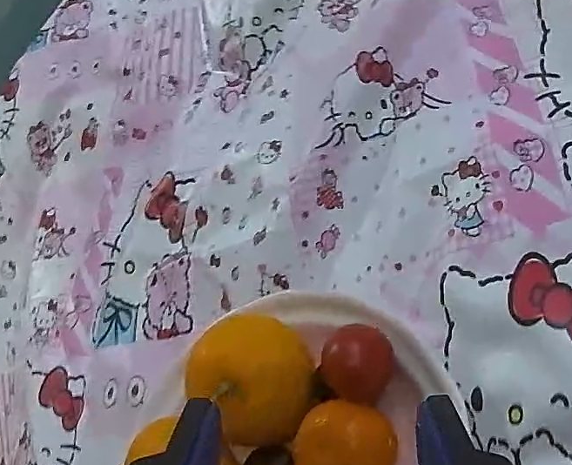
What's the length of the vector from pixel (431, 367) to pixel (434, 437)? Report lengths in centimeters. 10.3 centimeters.
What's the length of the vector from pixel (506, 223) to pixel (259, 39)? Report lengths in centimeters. 25.7 centimeters.
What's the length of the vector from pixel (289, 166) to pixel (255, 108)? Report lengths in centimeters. 6.7 centimeters.
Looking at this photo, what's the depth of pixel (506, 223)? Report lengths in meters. 0.215 meters.
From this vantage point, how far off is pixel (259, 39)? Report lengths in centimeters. 39.4 centimeters.
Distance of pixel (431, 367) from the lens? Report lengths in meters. 0.198 meters.
